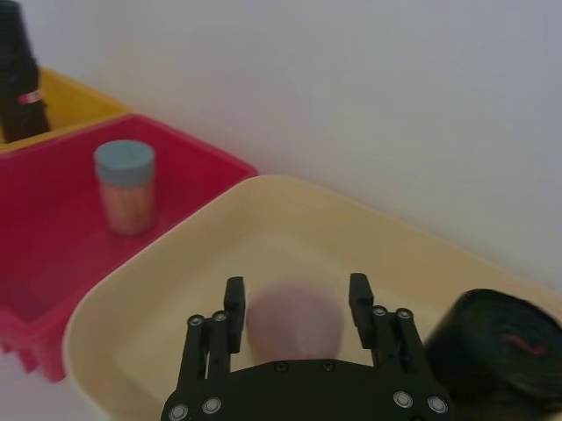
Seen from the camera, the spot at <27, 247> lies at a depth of 307 mm.
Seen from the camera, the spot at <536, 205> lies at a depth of 298 mm.
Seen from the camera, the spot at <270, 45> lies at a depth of 352 mm.
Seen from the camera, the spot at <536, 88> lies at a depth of 262 mm.
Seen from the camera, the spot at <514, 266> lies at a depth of 330 mm.
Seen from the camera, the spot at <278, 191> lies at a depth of 353 mm.
